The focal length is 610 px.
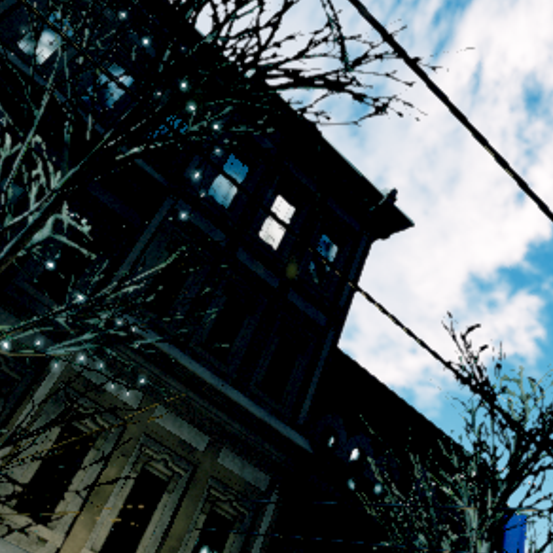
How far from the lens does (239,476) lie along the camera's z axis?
41.9 feet

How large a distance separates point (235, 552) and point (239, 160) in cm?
812

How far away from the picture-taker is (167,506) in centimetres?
1201

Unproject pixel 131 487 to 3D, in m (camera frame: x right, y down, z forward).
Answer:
(-2.44, 3.46, 11.69)

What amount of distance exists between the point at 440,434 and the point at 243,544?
250 inches

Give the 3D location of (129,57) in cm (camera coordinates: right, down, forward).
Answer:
(-336, -512, 1354)

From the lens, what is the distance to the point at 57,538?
35.3 feet

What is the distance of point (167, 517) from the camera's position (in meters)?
12.0

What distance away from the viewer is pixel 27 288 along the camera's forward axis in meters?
11.4

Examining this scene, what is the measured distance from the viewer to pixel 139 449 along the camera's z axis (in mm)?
11860

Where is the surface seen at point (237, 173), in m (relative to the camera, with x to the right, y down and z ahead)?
(-0.90, -2.61, 14.53)

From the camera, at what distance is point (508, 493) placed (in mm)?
10947

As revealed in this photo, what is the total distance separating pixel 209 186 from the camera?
13.9 meters

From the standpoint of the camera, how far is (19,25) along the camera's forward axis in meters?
12.3
